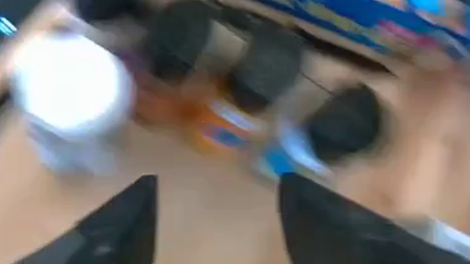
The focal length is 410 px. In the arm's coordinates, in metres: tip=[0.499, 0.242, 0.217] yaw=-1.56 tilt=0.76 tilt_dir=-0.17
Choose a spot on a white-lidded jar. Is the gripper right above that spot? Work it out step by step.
White-lidded jar: pixel (72, 80)
Spot straight below the gripper: (142, 254)
Gap right in the picture ≈ -0.047 m
Gap up in the picture ≈ 0.062 m
Picture right, in the arm's axes = (cos(yaw), sin(yaw)) = (cos(-1.56), sin(-1.56)) = (0.011, -1.000)
Picture up, in the arm's axes = (-sin(yaw), cos(yaw)) = (1.000, 0.011)
Move = gap right × picture right + gap up × picture up = -0.047 × (0.011, -1.000) + 0.062 × (1.000, 0.011) = (0.061, 0.048) m
Target = tip + move = (0.499, 0.242) + (0.061, 0.048) = (0.560, 0.290) m
Length of the move = √(0.061² + 0.048²) = 0.078 m
Lined up (within 0.02 m)? 0.078 ≥ 0.02, so no
